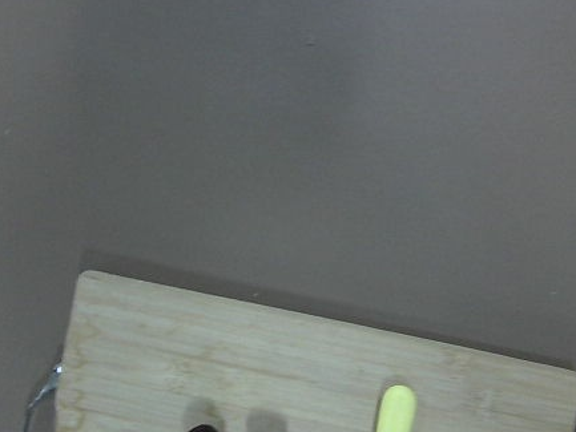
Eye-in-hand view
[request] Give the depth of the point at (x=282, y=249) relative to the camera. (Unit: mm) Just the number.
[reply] 402
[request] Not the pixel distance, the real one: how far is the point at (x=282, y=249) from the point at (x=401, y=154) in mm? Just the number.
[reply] 99
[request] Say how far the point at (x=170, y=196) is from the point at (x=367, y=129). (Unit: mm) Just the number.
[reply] 135
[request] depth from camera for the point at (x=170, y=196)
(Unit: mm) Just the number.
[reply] 399
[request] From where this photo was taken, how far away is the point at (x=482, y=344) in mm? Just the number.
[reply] 409
